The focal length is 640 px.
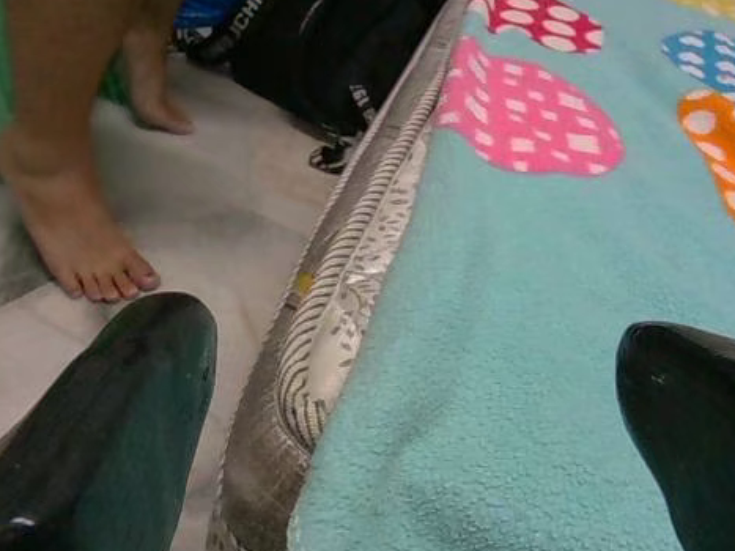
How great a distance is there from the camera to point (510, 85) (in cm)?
39.7

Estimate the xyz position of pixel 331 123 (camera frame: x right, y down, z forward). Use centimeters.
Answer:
(-5.8, -24.5, 104.4)

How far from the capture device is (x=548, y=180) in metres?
0.32

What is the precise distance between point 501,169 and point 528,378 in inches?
5.25

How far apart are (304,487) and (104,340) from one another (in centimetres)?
11.2

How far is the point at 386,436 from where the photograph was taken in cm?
18.9

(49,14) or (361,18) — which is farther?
(361,18)

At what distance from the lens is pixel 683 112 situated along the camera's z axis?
40.8cm

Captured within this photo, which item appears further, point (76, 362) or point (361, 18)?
point (361, 18)

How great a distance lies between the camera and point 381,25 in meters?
1.00

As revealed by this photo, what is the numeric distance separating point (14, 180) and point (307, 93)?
482 millimetres

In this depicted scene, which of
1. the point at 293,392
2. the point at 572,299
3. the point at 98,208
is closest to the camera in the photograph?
the point at 293,392

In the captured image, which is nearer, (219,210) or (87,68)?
(87,68)

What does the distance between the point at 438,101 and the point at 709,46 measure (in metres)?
0.30

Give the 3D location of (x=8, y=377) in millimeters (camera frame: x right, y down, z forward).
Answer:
(-387, 110, 693)

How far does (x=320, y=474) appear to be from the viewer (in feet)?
0.59

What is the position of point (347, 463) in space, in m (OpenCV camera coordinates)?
(-0.006, 0.054, 0.181)

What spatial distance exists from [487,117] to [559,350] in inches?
6.65

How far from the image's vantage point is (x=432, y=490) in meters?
0.18

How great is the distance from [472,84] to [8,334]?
616mm

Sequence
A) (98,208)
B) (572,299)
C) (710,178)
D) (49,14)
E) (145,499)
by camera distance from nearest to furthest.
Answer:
(145,499) → (572,299) → (710,178) → (49,14) → (98,208)

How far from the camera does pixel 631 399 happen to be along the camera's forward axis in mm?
97

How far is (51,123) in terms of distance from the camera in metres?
0.68
